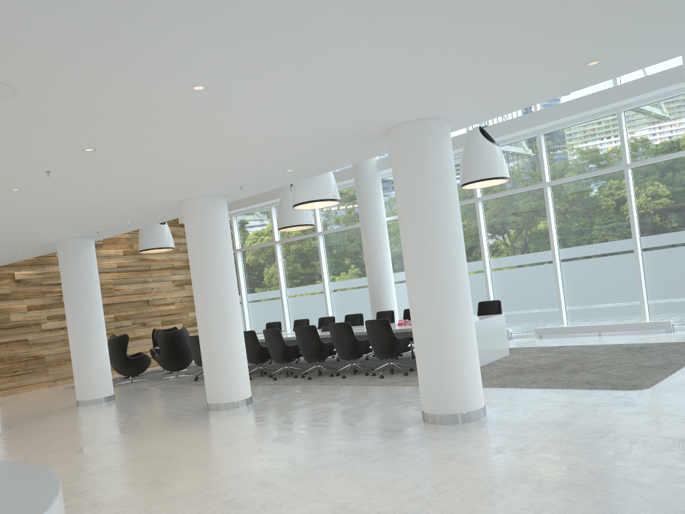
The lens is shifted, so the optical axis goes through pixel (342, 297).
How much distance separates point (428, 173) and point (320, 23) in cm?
262

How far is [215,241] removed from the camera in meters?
8.57

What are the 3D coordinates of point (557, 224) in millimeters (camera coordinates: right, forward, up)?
(4478, 12351, 1531)

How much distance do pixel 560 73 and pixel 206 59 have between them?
3.04m

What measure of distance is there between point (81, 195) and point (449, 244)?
470 cm

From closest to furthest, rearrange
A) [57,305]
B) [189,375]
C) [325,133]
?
1. [325,133]
2. [189,375]
3. [57,305]

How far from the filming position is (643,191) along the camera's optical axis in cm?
1119

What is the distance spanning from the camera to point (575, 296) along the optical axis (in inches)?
482

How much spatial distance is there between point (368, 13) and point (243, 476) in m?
3.73

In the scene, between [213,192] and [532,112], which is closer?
[213,192]

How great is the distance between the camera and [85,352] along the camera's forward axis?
1090 cm

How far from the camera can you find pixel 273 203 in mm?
17108

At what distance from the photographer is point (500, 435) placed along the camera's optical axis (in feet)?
17.6

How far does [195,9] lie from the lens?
324 cm

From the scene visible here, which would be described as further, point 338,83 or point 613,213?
point 613,213

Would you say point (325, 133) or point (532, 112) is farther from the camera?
point (532, 112)

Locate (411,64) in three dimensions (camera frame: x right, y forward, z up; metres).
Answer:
(0.52, 4.47, 1.76)

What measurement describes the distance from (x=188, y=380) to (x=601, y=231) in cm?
906

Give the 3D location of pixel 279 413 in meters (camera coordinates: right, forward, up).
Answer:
(-0.82, 7.74, -1.51)

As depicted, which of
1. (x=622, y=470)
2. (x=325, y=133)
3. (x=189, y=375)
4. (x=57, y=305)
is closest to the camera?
(x=622, y=470)

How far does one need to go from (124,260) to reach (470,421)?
13.8m

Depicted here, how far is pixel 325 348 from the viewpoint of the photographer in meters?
10.5

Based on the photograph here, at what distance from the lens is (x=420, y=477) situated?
4492 millimetres
